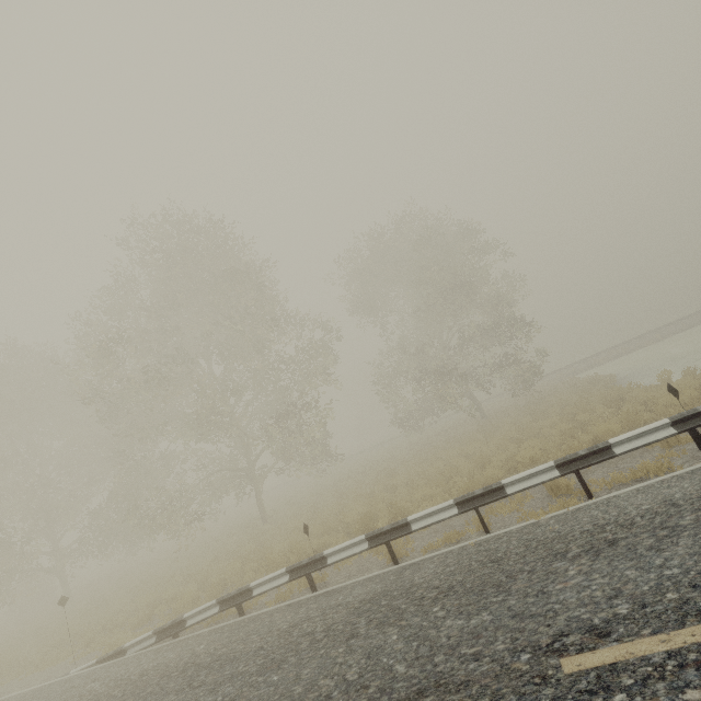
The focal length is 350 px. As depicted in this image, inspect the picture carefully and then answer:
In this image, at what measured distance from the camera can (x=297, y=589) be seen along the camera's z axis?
8.51 metres

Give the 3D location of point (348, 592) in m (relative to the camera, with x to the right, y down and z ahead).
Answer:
(-0.03, 4.60, 6.67)

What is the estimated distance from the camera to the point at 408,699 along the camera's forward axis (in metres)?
3.46

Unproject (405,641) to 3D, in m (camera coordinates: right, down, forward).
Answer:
(0.69, 3.63, 4.38)

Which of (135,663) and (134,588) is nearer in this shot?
(135,663)

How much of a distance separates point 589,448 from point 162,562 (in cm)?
2527

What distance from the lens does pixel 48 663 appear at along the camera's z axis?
11117 millimetres

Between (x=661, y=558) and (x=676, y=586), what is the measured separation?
0.56 meters

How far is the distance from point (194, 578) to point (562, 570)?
1322cm

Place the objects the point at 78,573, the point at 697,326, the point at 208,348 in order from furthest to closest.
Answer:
1. the point at 78,573
2. the point at 697,326
3. the point at 208,348

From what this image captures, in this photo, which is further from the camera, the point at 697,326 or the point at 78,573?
the point at 78,573

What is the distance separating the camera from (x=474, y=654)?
3672 millimetres

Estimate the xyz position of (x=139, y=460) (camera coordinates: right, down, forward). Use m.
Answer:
(-11.88, 6.20, 19.75)

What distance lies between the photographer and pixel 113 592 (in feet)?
63.4

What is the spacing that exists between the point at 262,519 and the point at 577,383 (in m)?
20.8

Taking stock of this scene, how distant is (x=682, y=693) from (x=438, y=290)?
19247mm

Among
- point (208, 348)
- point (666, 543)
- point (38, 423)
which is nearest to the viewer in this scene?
point (666, 543)

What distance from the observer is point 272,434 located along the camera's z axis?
1894 centimetres

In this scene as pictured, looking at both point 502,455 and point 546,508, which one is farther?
point 502,455

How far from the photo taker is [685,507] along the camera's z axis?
15.5 ft

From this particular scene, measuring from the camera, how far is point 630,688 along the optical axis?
8.78 ft

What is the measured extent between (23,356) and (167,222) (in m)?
14.0
